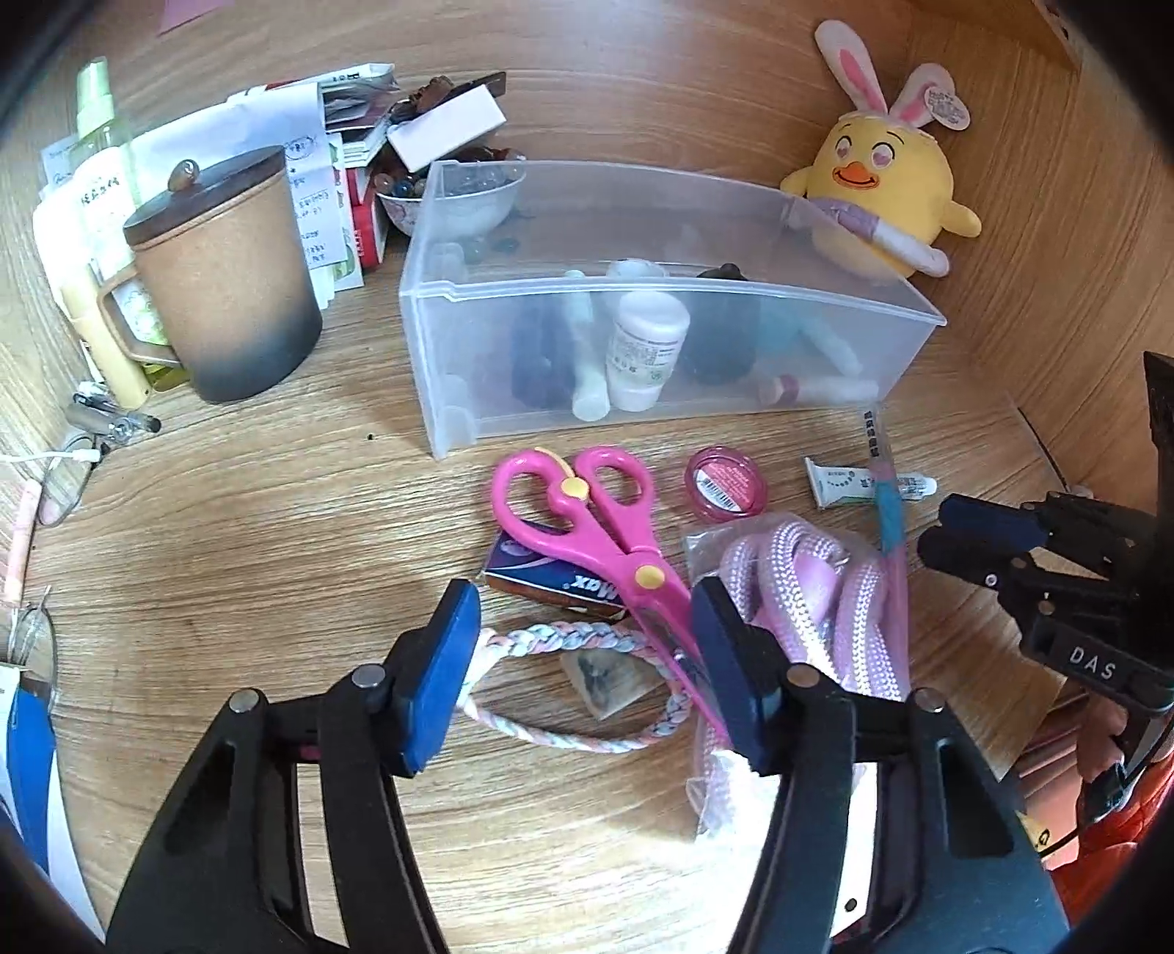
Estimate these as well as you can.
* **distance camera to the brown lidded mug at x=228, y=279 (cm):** 13
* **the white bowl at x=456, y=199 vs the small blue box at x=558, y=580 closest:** small blue box
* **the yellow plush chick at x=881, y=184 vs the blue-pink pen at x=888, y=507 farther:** yellow plush chick
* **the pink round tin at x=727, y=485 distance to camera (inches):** 7
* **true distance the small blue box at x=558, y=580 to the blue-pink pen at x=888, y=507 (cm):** 14
